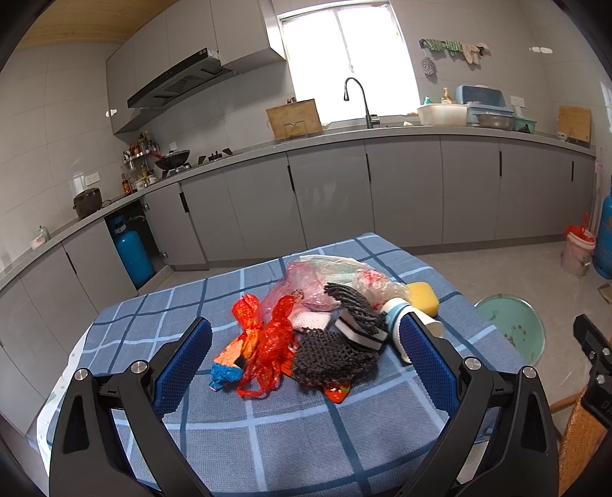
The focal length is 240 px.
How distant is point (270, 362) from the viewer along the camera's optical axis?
0.982ft

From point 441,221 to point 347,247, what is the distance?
3.030 feet

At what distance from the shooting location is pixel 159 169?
188.4 cm

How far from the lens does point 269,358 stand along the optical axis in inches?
11.66

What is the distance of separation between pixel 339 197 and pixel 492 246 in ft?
3.50

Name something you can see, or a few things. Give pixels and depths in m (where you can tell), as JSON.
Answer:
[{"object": "paper cup", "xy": [402, 314]}, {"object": "blue checked tablecloth", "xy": [268, 432], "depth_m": 0.221}, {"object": "yellow sponge", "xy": [423, 298], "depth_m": 0.340}, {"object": "clear plastic bag", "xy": [337, 275]}, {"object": "red plastic bag", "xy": [268, 344], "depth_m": 0.301}]

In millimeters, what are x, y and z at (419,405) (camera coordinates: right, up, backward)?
(137, -183, -211)

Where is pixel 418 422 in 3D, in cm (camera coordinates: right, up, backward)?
(13.0, -19.4, -19.2)

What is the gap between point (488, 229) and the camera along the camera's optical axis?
3.726ft

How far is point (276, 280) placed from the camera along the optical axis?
524 mm

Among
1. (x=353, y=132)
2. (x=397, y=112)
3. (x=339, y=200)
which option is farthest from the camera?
(x=397, y=112)

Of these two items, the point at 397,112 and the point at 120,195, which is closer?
the point at 397,112

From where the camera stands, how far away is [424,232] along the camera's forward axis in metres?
1.26

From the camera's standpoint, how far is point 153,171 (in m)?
1.98

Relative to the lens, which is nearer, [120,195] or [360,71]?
[360,71]

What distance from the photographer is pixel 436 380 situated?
69mm

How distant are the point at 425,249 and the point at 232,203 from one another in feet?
4.04

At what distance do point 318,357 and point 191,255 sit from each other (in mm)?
1705
